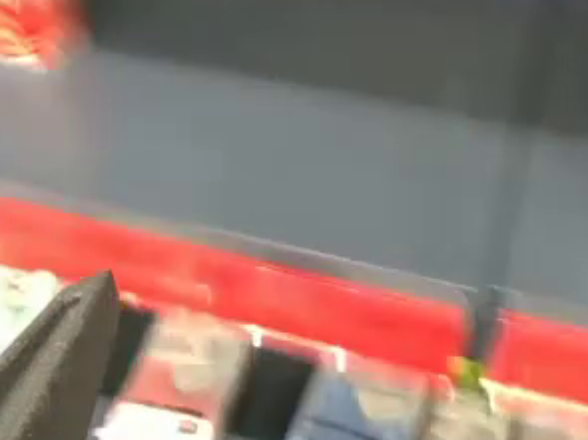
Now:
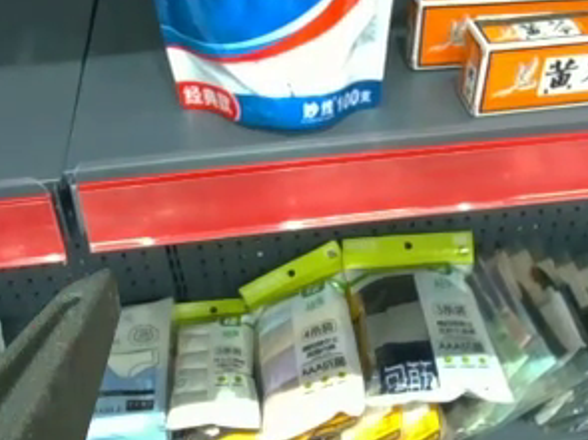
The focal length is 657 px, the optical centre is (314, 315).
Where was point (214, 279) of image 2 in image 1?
hidden
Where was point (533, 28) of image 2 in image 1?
out of view
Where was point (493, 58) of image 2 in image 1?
out of view
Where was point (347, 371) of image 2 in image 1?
out of view
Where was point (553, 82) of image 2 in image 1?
out of view
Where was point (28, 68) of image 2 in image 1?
[444, 118]
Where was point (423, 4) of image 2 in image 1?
out of view
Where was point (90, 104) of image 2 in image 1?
[520, 195]
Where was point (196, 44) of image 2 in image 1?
out of view
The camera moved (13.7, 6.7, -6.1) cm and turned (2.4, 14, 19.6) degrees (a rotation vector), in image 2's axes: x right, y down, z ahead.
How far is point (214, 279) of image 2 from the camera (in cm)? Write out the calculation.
Match in image 1: hidden, so can't triangulate
Estimated depth ≈ 79.2 cm
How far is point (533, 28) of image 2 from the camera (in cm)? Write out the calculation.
Match in image 1: out of view, so can't triangulate
Estimated depth ≈ 35.7 cm
